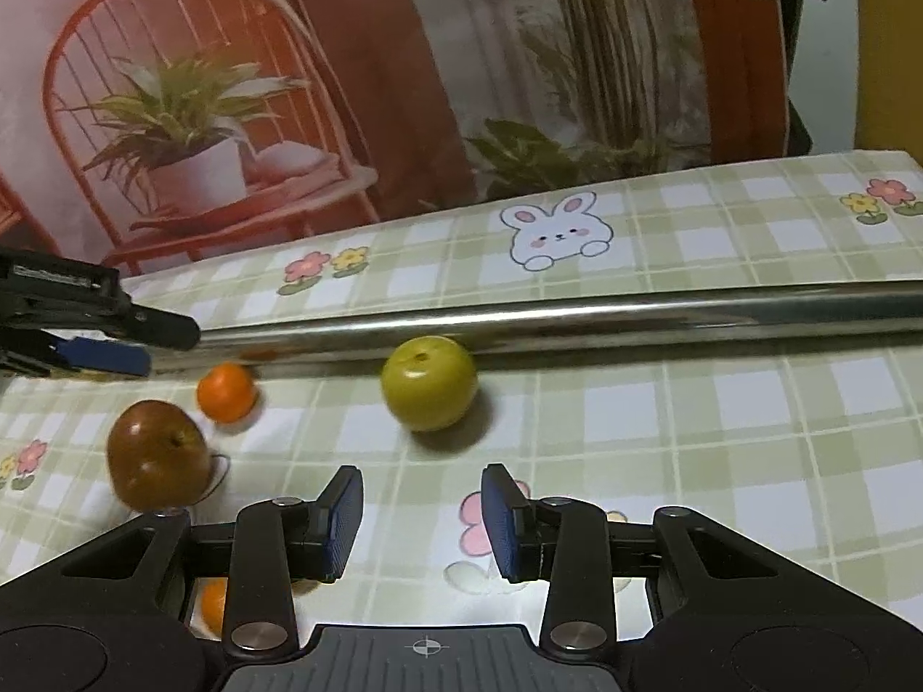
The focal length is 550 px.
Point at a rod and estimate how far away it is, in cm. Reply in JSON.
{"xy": [661, 311], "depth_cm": 24.7}
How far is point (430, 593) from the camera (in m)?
0.22
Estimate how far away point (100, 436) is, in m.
0.37
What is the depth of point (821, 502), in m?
0.18
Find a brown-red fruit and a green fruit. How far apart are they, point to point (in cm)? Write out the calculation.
Brown-red fruit: at (159, 452), depth ≈ 26.4 cm
Green fruit: at (428, 383), depth ≈ 25.3 cm
Difference across the image ≈ 14.9 cm
Depth difference = 26.4 - 25.3 = 1.1 cm
Distance = sqrt(difference across the image^2 + depth difference^2) = sqrt(14.9^2 + 1.1^2) = 14.9 cm
